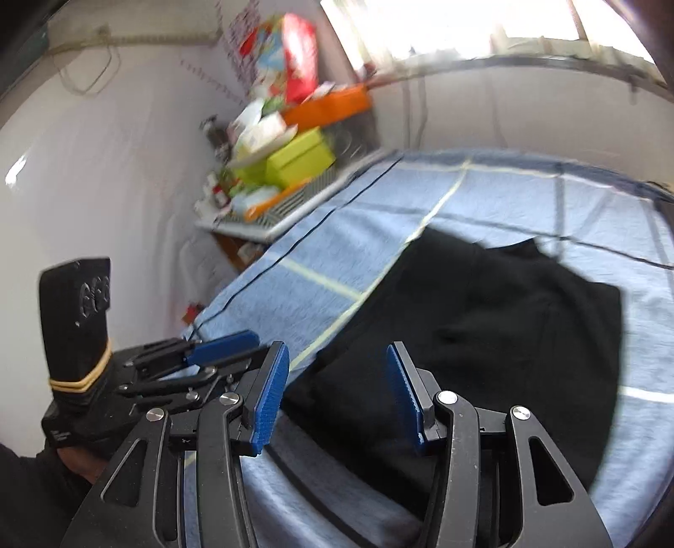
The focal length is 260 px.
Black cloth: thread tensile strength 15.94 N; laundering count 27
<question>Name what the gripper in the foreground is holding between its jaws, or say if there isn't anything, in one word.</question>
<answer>Nothing</answer>
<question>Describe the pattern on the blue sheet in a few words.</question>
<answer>Light and dark crossing lines</answer>
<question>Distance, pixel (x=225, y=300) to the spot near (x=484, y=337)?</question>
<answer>313 millimeters</answer>
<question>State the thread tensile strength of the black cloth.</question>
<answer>15.94 N</answer>
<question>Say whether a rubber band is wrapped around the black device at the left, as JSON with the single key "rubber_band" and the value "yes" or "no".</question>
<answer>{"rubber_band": "yes"}</answer>
